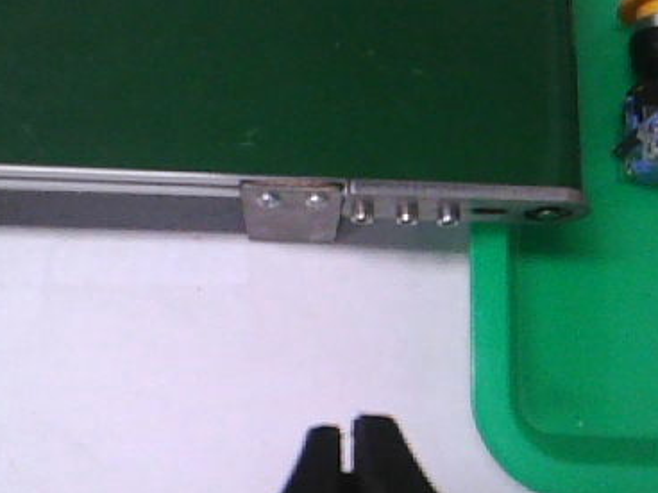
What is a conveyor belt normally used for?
It is used to move items from one place to another.
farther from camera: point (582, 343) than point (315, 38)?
yes
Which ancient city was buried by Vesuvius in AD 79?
Pompeii
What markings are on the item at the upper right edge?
Blue and white patches on black
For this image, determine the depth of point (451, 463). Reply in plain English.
I'd estimate 31.9 centimetres.
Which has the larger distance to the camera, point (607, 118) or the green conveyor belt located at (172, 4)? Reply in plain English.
Point (607, 118) is further away.
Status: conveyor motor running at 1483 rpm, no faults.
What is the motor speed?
1483 rpm
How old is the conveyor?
The photo can't tell me how old the conveyor is.
